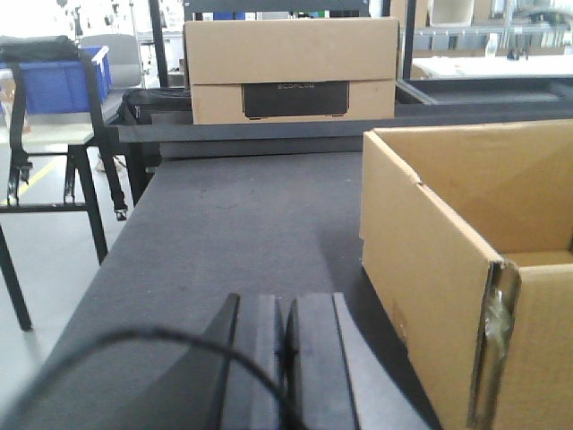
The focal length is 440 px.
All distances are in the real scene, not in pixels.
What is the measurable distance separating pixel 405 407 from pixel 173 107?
4.119 ft

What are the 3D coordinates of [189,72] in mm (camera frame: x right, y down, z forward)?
(-198, -286, 1024)

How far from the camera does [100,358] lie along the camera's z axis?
1.518 feet

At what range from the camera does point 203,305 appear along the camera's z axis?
54.5cm

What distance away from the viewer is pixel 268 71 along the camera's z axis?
101.1cm

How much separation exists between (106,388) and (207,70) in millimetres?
747

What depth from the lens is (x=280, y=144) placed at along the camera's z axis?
105.4cm

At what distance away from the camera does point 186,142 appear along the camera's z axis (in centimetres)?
104.2

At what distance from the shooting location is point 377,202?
50.3 centimetres

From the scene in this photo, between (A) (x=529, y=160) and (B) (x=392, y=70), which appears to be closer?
(A) (x=529, y=160)

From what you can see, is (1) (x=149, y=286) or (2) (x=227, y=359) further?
(1) (x=149, y=286)

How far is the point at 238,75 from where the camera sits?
101.2 cm

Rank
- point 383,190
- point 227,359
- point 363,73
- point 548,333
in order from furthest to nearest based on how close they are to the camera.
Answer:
1. point 363,73
2. point 383,190
3. point 548,333
4. point 227,359

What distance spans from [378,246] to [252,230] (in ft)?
0.849

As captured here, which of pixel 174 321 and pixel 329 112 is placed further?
pixel 329 112

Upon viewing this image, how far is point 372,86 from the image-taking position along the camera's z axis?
3.448ft

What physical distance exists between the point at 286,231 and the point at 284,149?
38.6cm

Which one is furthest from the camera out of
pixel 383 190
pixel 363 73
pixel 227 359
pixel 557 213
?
pixel 363 73

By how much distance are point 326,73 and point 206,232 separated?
51.3 centimetres

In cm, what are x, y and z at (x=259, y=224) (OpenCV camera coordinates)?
(-2.6, 4.8, 73.8)

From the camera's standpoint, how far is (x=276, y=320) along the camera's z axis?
0.299 feet

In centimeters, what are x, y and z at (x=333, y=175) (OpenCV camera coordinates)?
(12.4, -4.4, 93.1)
